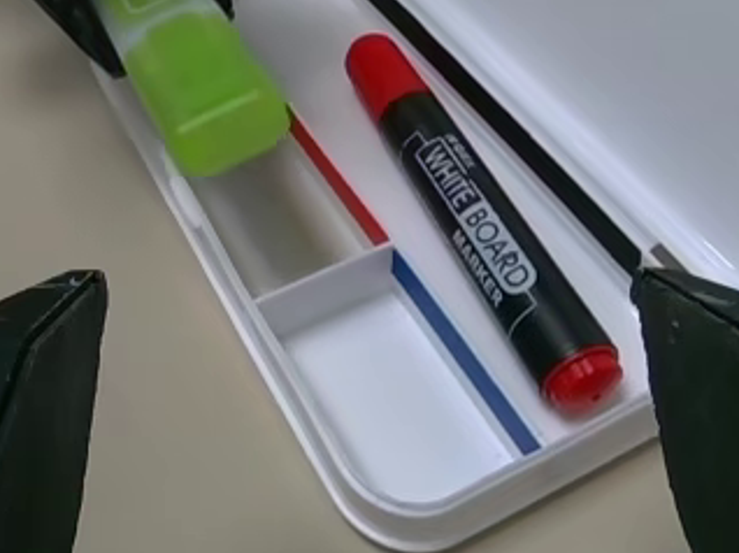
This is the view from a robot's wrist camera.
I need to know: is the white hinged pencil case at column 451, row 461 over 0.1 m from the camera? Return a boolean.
true

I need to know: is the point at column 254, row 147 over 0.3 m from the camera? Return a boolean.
false

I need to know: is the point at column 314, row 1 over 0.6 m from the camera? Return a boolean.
false

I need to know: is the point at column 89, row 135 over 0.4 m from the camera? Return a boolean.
false

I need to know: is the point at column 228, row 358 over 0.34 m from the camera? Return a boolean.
false

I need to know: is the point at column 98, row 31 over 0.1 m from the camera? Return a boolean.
true

